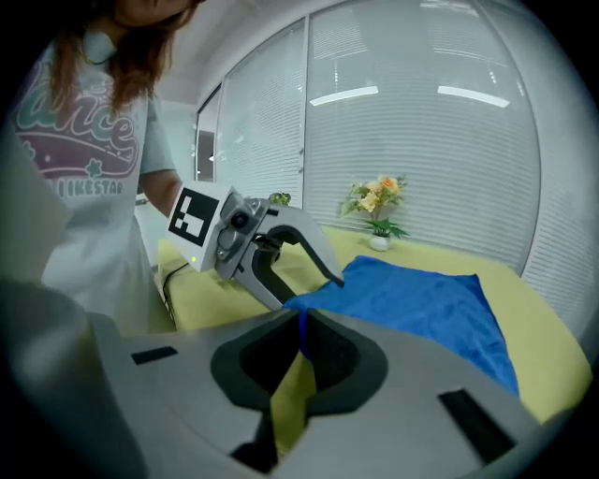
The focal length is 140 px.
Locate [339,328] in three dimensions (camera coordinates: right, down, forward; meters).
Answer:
(0.022, 0.053, 0.074)

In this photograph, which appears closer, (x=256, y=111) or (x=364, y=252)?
(x=364, y=252)

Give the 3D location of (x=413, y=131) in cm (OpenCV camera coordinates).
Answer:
(41.7, -40.3, 36.6)

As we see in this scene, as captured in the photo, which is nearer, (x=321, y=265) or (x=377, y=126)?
(x=321, y=265)

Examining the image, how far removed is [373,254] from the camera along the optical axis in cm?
34.6

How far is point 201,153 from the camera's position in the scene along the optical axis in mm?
1725

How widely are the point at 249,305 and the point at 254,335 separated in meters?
0.123

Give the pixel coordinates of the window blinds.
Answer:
(421, 141)

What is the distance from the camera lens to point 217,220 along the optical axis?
128 mm

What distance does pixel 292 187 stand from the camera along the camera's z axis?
0.738 meters

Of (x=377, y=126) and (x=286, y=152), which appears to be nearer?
(x=377, y=126)

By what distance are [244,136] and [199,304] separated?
1.175 metres

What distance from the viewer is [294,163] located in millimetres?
695

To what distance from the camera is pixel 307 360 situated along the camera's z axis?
0.107m

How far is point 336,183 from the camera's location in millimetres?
601

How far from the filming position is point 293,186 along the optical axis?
0.731 metres

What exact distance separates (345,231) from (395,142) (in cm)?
41.0

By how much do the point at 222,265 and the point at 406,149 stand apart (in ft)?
2.163
